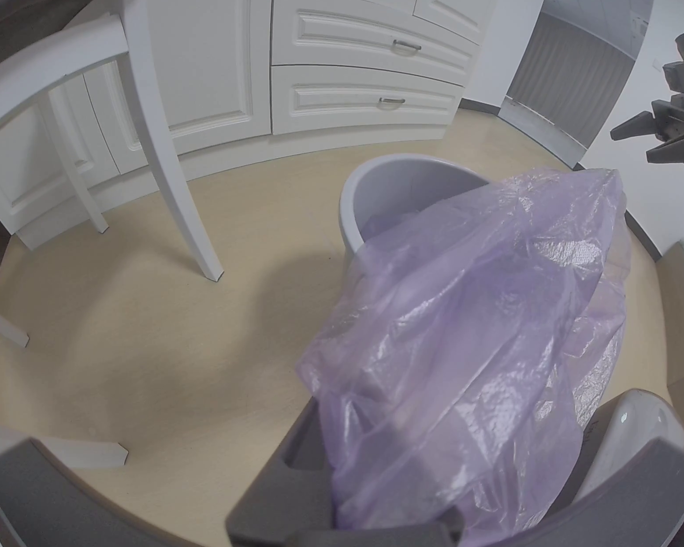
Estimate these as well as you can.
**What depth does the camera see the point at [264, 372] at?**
30.5 cm

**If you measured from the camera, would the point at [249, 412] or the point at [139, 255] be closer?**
The point at [249, 412]

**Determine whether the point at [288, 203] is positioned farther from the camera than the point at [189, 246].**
Yes

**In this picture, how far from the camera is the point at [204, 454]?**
22.5 cm

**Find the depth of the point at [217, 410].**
26.4 cm

